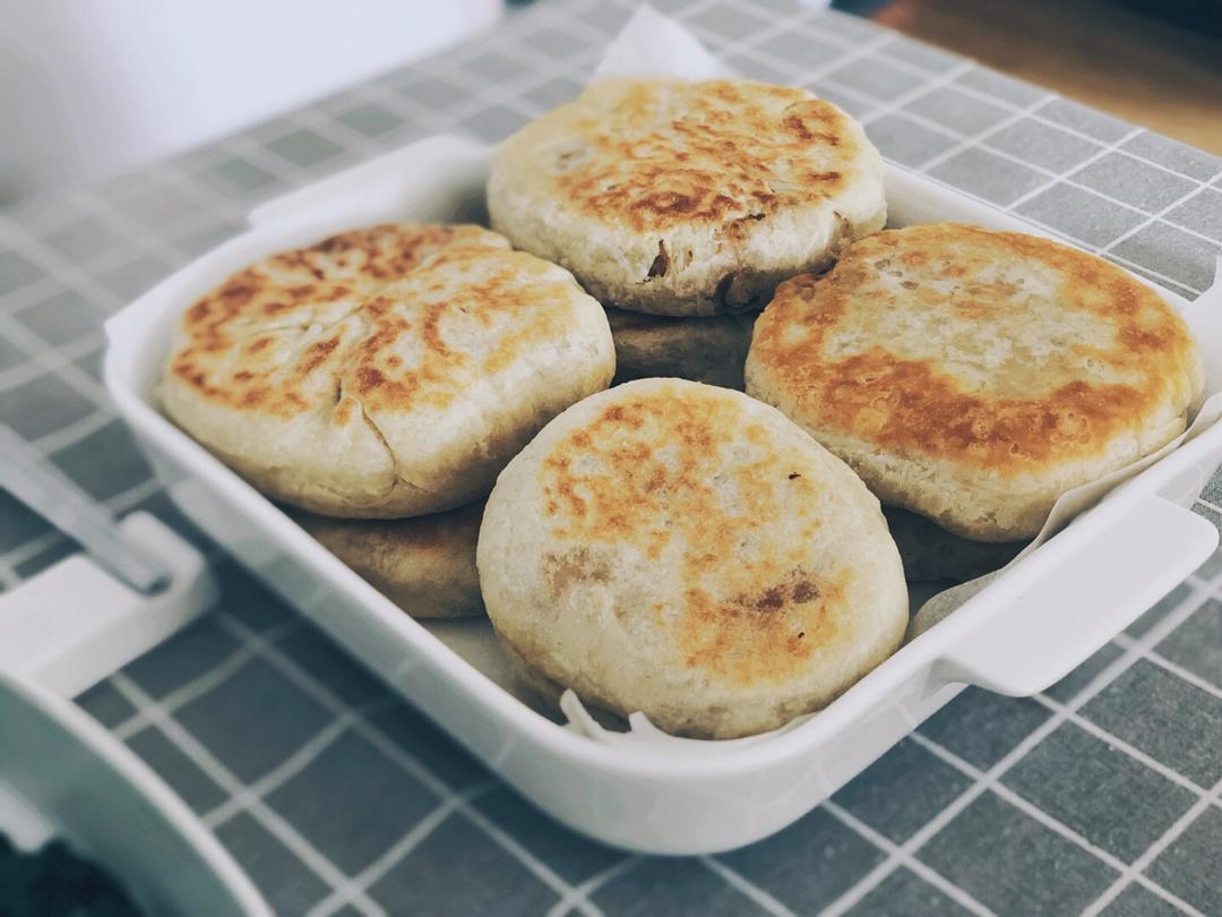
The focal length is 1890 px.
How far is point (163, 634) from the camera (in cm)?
40.7
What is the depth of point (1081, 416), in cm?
38.5
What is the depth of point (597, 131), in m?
0.472
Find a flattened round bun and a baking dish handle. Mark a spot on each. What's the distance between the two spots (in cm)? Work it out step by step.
Flattened round bun: at (974, 370), depth ≈ 39.9 cm
Baking dish handle: at (1081, 600), depth ≈ 36.2 cm
Offset in the image plane ≈ 4.8 cm
Depth offset = 39.9 − 36.2 = 3.7 cm
Distance = √(offset in the image plane² + depth offset²) = √(4.8² + 3.7²) = 6.1 cm
